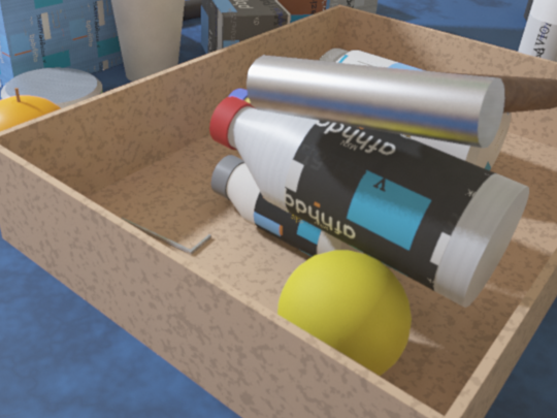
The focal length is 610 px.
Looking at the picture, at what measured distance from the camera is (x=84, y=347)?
1.075 feet

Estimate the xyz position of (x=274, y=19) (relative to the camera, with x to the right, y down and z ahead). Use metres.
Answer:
(-0.004, -0.189, 0.601)

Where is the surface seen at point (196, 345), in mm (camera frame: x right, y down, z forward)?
(-40, 67, 298)

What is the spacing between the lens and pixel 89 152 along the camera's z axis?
1.387ft

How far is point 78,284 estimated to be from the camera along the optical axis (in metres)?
0.353

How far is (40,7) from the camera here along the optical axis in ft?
1.801

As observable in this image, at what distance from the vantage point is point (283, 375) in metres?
0.263

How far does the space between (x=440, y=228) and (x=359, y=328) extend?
0.058m

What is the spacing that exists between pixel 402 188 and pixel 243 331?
98 millimetres

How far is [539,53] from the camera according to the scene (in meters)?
0.586

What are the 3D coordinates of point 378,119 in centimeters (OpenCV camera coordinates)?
(4.1, -3.7, 25.1)

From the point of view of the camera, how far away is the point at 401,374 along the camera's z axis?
1.075 feet

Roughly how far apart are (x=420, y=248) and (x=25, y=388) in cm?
20.7

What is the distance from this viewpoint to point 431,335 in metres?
0.352

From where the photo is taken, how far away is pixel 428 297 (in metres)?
0.378

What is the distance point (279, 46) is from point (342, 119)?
12.54 inches
